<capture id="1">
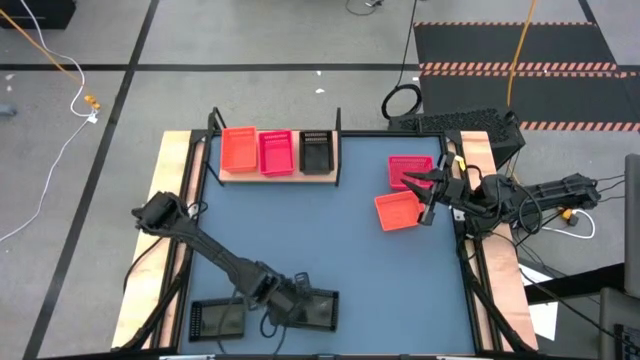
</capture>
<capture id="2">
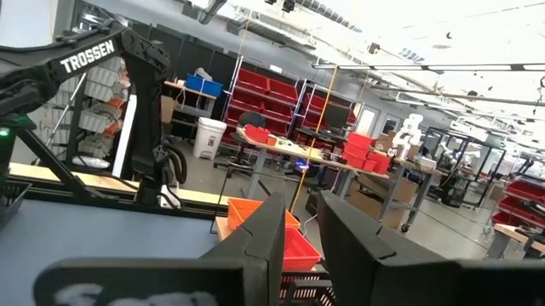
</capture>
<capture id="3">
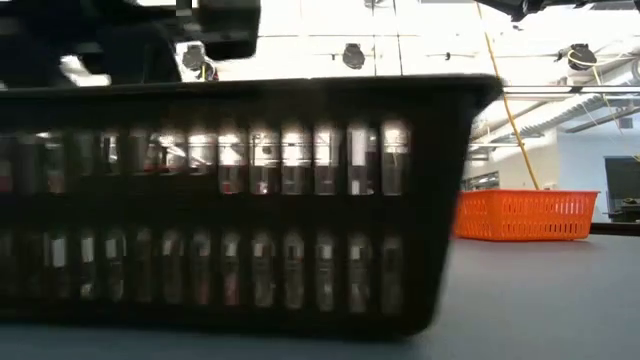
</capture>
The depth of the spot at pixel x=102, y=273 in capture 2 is 0.03 metres.
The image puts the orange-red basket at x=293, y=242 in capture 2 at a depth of 0.61 metres.
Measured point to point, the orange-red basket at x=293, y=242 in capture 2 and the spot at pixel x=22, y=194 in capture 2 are 0.54 metres apart.
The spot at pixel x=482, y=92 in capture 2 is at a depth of 4.62 metres.
